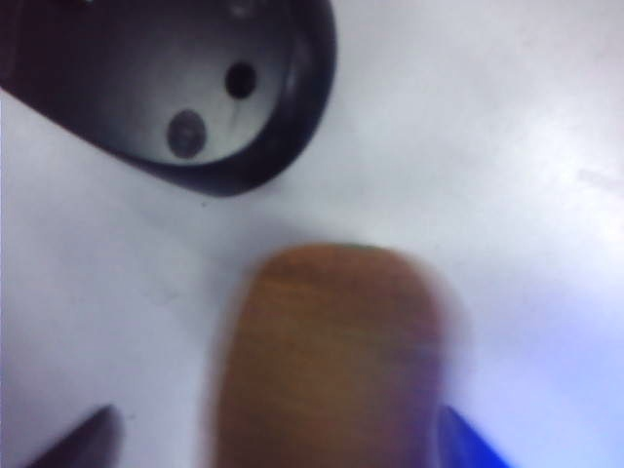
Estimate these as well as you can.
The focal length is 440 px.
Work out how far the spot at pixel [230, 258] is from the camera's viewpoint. 12.5 cm
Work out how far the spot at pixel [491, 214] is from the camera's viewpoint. 11.3 cm
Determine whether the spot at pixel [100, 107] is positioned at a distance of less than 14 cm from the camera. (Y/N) Y
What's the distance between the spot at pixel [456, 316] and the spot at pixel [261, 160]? 6.9 cm
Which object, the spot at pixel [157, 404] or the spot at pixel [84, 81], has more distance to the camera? the spot at pixel [157, 404]
